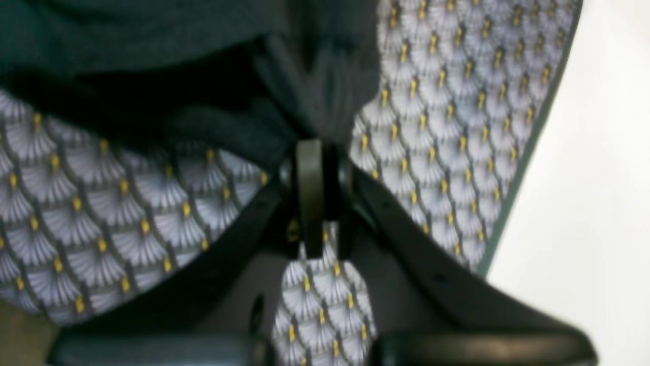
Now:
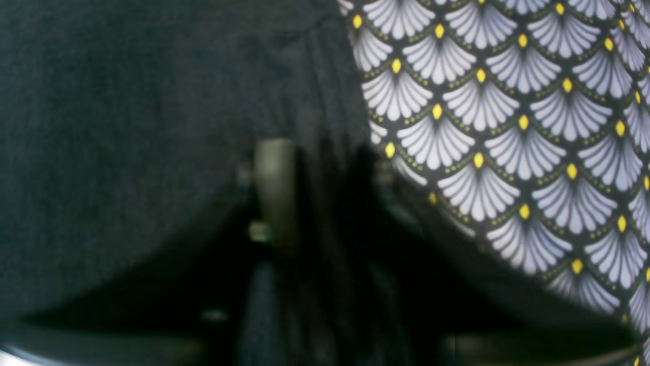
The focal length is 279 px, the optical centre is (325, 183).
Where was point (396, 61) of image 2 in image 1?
out of view
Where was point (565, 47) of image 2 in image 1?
out of view
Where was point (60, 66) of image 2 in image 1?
out of view
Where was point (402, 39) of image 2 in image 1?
out of view
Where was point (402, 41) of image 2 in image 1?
out of view
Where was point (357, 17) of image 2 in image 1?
out of view
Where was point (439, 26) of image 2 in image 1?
out of view
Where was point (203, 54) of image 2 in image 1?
out of view
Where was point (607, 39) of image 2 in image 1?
out of view
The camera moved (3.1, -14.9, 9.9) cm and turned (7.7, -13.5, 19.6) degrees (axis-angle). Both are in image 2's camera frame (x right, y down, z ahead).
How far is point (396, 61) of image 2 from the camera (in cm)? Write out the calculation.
In image 1: out of view, so can't triangulate
Estimated depth: about 12.4 cm
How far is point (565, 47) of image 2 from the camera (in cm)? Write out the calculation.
In image 1: out of view, so can't triangulate
Estimated depth: about 12.5 cm
